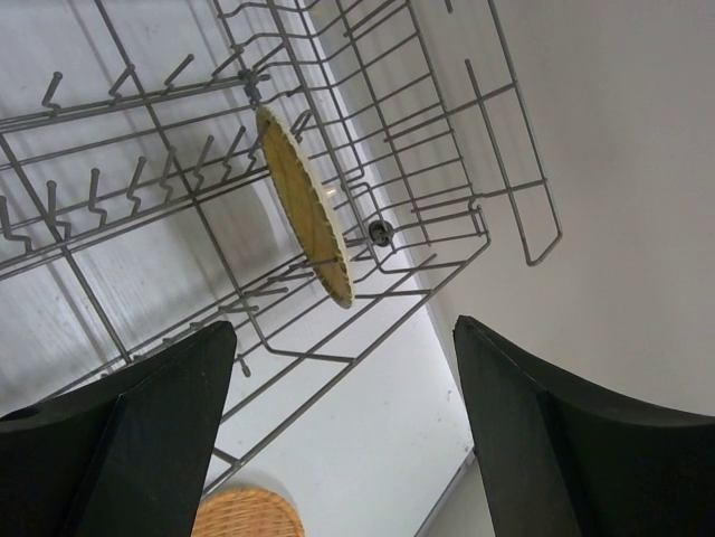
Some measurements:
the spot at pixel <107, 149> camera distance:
369 mm.
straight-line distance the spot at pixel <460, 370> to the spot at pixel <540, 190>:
397 mm.
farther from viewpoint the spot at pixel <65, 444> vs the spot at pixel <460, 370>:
The spot at pixel <460, 370>.
